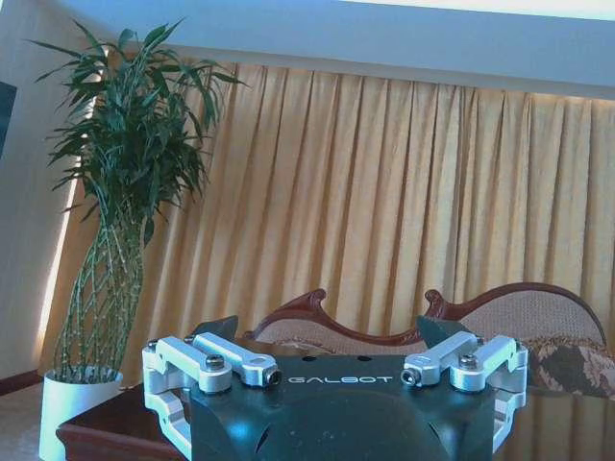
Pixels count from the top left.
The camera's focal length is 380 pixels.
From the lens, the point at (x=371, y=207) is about 2.4 metres away.
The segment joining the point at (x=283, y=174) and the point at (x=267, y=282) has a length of 0.7 metres.
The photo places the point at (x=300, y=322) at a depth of 1.8 metres.
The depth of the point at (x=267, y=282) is 2.4 metres.
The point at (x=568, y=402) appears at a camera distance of 0.6 metres.
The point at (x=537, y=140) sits 2.4 metres from the camera.
